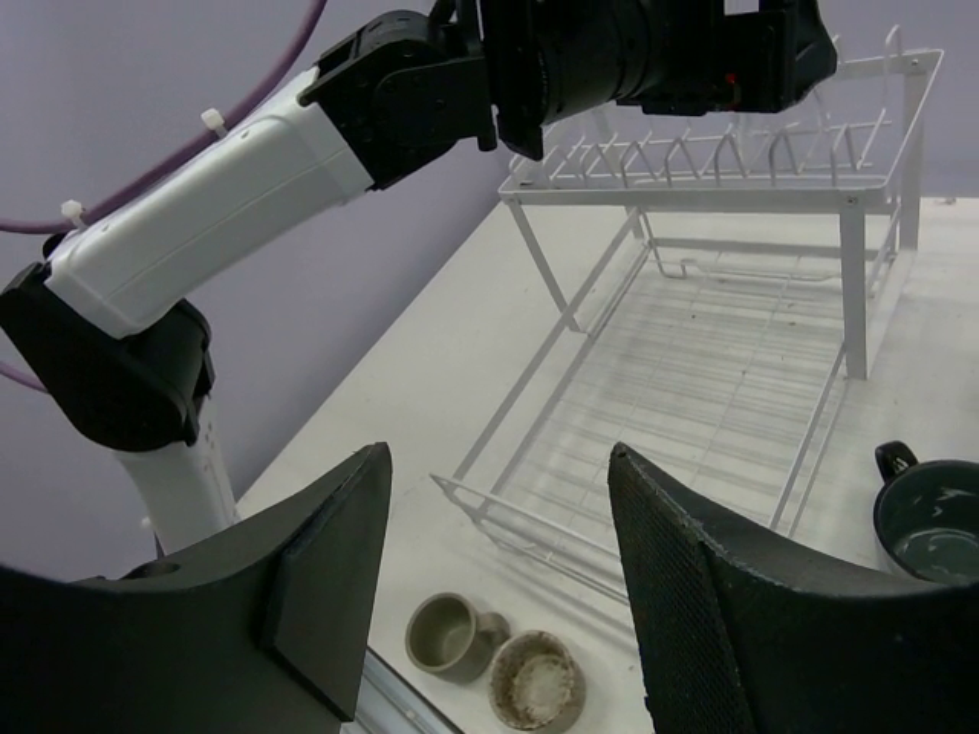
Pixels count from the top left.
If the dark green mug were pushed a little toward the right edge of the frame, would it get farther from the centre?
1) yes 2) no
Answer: 1
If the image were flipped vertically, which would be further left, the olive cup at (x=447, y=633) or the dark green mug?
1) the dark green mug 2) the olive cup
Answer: 2
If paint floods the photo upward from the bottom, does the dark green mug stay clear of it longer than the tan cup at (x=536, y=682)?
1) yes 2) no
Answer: 1
